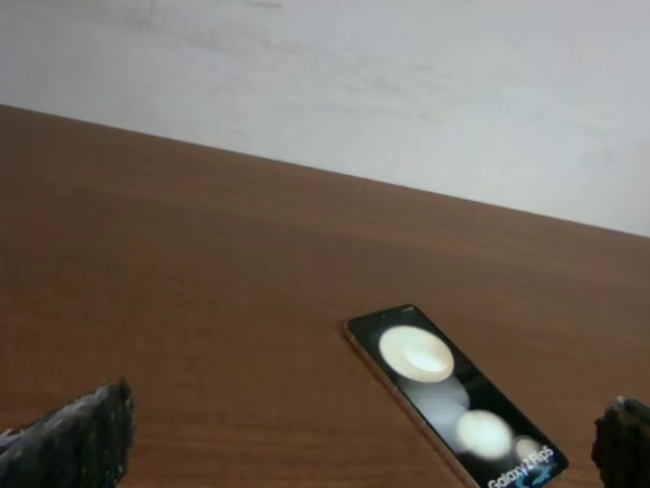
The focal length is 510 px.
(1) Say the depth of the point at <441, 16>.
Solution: 53.2 cm
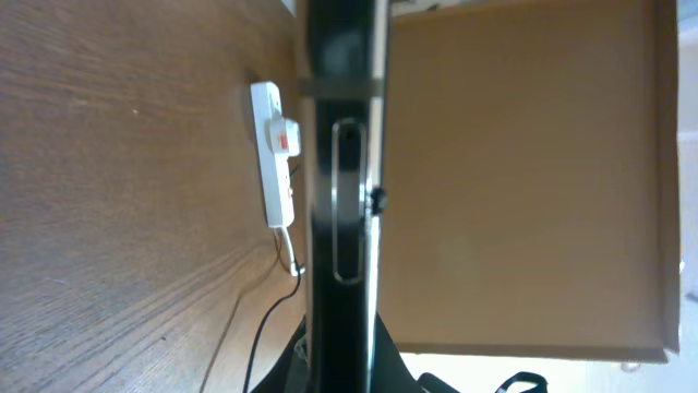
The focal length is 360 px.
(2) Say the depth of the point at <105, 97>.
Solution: 23.7 cm
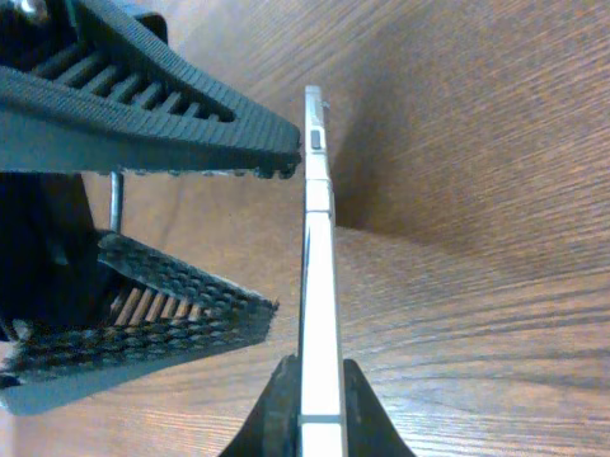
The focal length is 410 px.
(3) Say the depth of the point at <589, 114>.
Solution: 13.0 cm
